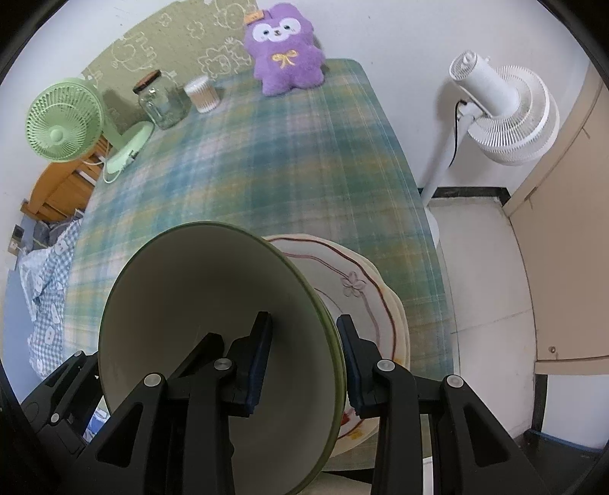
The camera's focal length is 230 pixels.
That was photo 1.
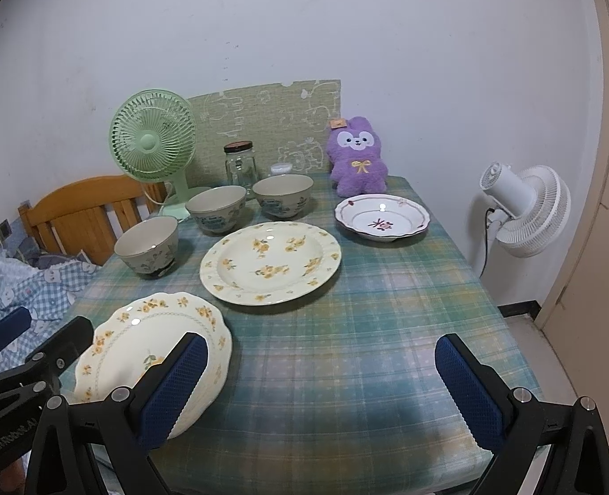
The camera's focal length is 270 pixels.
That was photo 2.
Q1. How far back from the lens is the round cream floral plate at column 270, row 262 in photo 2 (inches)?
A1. approx. 17.0 inches

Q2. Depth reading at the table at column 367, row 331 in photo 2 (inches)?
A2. approx. 12.1 inches

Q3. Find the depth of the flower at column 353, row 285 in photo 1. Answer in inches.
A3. approx. 7.1 inches

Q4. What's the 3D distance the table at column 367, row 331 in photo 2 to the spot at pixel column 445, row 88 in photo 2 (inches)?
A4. approx. 27.6 inches

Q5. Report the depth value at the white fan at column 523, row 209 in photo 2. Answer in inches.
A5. approx. 22.3 inches

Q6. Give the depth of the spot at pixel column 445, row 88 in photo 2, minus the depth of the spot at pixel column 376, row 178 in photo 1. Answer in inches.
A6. 13.2 inches

